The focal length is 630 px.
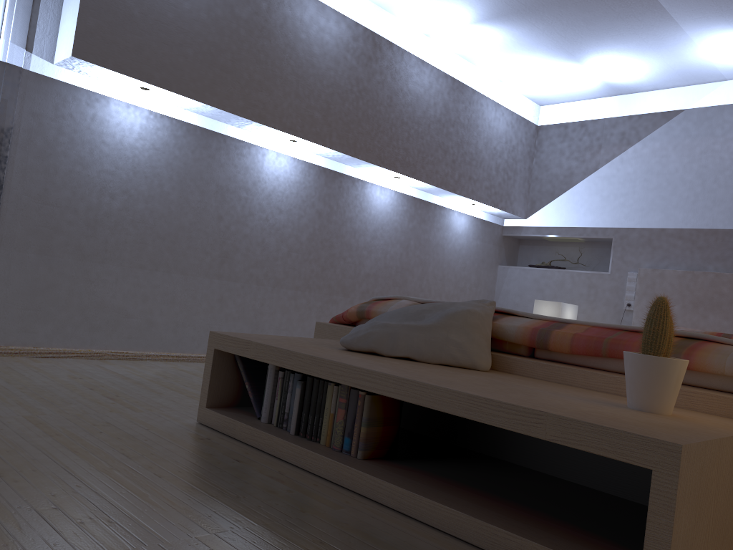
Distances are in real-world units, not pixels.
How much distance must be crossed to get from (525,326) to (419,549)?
1041mm

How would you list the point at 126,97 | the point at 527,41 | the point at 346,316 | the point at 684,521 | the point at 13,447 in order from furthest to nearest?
the point at 527,41 > the point at 126,97 > the point at 346,316 > the point at 13,447 > the point at 684,521

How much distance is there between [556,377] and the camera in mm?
1919

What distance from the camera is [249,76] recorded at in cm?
347

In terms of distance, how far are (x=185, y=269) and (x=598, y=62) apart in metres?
3.21

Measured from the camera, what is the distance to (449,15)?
4.12m

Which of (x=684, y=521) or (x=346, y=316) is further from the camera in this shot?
(x=346, y=316)

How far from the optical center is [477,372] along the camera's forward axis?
190 centimetres

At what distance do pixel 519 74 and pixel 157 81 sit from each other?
293cm

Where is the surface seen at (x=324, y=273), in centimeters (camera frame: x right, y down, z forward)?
(-28, -1, 424)

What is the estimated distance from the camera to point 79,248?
311 cm

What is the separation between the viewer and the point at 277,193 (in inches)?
155

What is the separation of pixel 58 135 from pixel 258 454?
2.04 metres

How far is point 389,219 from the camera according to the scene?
15.3 ft

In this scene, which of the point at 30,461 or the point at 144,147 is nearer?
the point at 30,461

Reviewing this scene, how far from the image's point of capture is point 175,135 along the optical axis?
343cm

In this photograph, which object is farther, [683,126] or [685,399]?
[683,126]

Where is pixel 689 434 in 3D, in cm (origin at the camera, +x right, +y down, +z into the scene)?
(61, 30, 120)

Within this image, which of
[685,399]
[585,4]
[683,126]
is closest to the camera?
[685,399]

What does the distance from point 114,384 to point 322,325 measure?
0.88 metres

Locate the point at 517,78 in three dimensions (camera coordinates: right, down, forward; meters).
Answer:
(1.19, -1.55, 5.02)

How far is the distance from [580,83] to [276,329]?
120 inches

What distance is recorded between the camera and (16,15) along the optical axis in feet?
9.33
